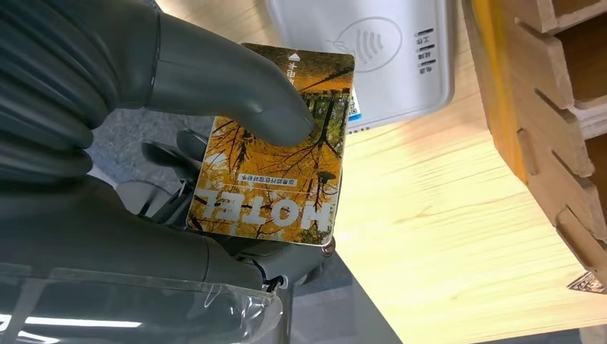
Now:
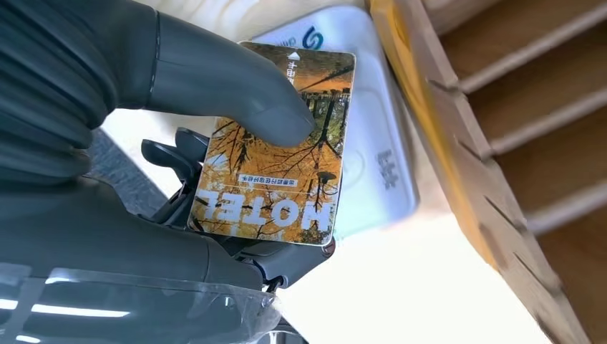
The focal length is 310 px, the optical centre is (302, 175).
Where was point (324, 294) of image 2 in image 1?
[348, 190]
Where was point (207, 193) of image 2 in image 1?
moved
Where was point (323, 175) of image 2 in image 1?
moved
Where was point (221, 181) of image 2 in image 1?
moved
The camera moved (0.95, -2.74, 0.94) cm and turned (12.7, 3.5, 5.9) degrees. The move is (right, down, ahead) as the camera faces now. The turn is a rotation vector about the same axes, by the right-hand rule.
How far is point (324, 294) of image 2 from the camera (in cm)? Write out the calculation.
In image 1: (348, 190)
Lens distortion: small
Without the rotation = (348, 190) rotated by (-12.7, -3.5, -5.9) degrees = (335, 256)
Disparity in y = 256 - 294 = -38 px
Pixels from centre = 256 - 175 = 81 px
Depth = (focal length * move down - pixels from centre * move ahead) / disparity = (310 * (-2.74) - 81 * 0.94) / (-38) = (-849.4 - 76.14) / (-38) = -925.54 / (-38) = 24.4 cm
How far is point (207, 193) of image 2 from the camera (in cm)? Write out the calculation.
In image 1: it moved, so can't triangulate
Estimated depth ≈ 11.7 cm
